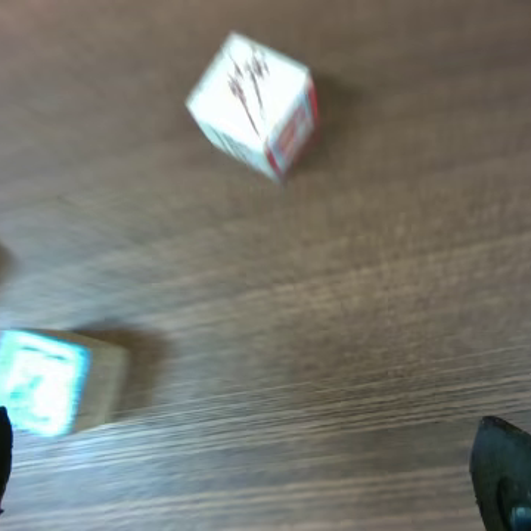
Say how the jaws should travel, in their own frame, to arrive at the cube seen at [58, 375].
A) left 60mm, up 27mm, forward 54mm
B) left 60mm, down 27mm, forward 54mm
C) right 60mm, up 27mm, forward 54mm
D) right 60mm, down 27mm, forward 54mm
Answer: B)
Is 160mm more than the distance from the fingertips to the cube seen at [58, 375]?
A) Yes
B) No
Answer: A)
